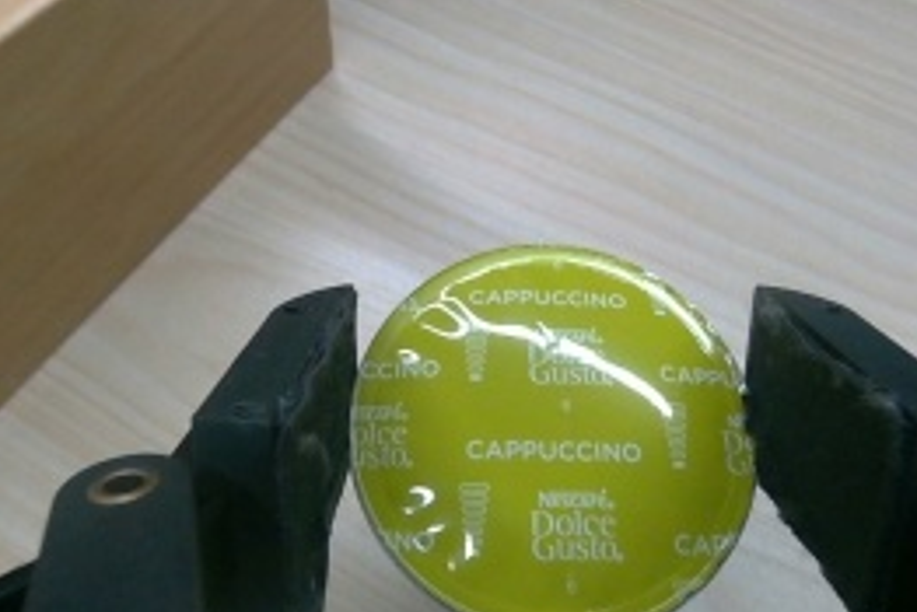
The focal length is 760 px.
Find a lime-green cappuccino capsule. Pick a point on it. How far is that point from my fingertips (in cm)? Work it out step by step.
Where the fingertips would meet: at (545, 333), depth: about 11.2 cm
Lime-green cappuccino capsule: at (554, 456), depth: about 8.3 cm
Ahead = object depth - fingertip depth = 8.3 - 11.2 = -2.9 cm
Right of the fingertips: about -0.1 cm
Down from the fingertips: about 1.2 cm
Total distance = sqrt(ahead^2 + right^2 + down^2) = sqrt((-2.9)^2 + (-0.1)^2 + 1.2^2) = 3.1 cm
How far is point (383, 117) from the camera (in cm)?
22.1
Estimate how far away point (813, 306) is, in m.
0.084
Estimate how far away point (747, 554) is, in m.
0.167
